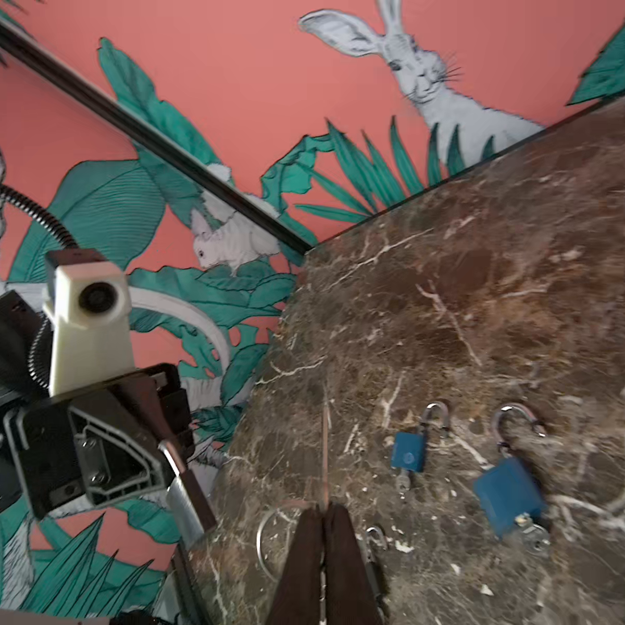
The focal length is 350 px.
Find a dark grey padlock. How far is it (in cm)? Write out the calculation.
Location: (189, 506)
Edge pixels: (159, 442), (202, 536)
Apparent size = sqrt((202 - 159)**2 + (536 - 442)**2) = 103 px
Physical size ~ 4.8 cm
Depth = focal length * physical size / apparent size = 350 * 4.8 / 103 = 16.3 cm
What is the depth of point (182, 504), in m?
0.17
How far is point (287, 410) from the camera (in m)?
0.64
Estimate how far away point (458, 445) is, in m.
0.34
